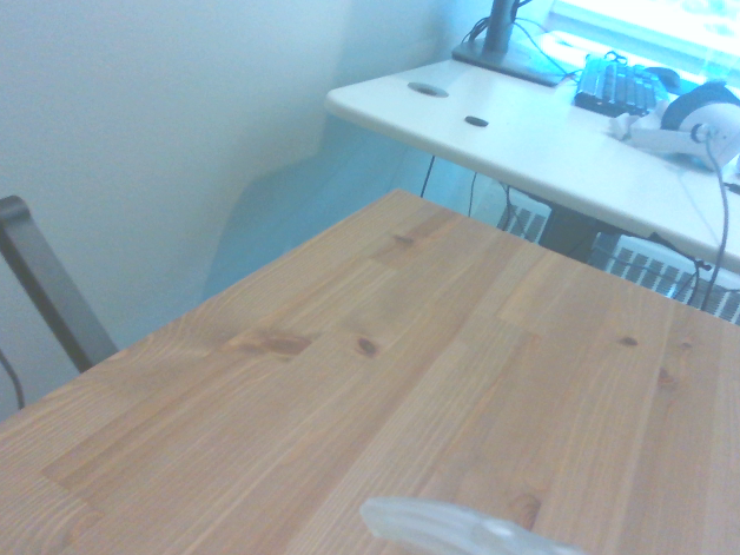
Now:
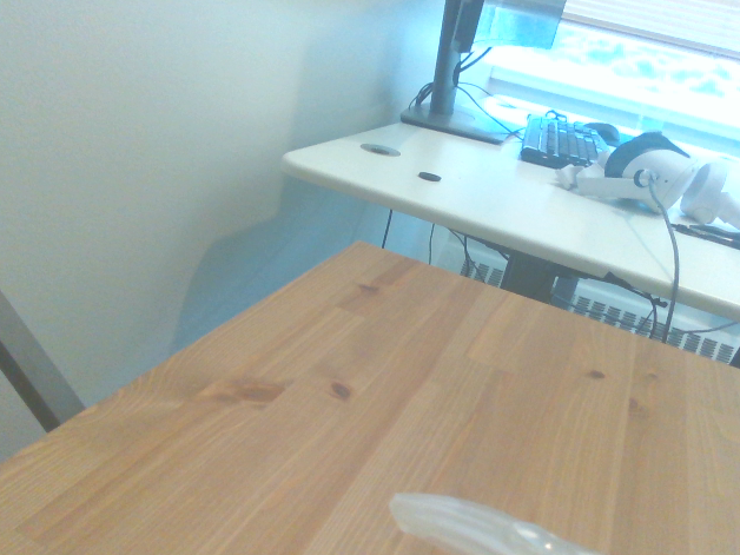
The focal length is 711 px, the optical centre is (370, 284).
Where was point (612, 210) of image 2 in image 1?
[664, 164]
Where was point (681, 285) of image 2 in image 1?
[728, 250]
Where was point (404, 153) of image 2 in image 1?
[452, 94]
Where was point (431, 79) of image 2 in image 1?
[488, 13]
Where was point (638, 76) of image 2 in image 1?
[706, 17]
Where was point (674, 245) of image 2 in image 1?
[725, 207]
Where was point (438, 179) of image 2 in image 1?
[485, 124]
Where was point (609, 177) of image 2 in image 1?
[665, 129]
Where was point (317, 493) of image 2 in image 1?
[335, 450]
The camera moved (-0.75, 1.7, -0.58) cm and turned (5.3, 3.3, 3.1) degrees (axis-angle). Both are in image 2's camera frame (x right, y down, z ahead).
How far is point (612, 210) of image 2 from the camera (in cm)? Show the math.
In image 1: (664, 164)
Lens distortion: small
Without the rotation = (664, 164) rotated by (-5.3, -3.3, -3.1) degrees = (609, 219)
Shift in y = 219 - 210 = 9 px, too small to triangulate
Estimated depth ≈ 125.7 cm
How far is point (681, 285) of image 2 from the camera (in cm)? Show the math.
In image 1: (728, 250)
Lens distortion: small
Without the rotation = (728, 250) rotated by (-5.3, -3.3, -3.1) degrees = (677, 298)
Shift in y = 298 - 285 = 13 px
Pixels from centre = 298 - 284 = 14 px
Depth = (focal length · move down - pixels from centre · move ahead) / shift = (711 · 1.7 - 14 · (-0.58)) / 13 = (1208.7 - (-8.12)) / 13 = 1216.82 / 13 = 93.6 cm
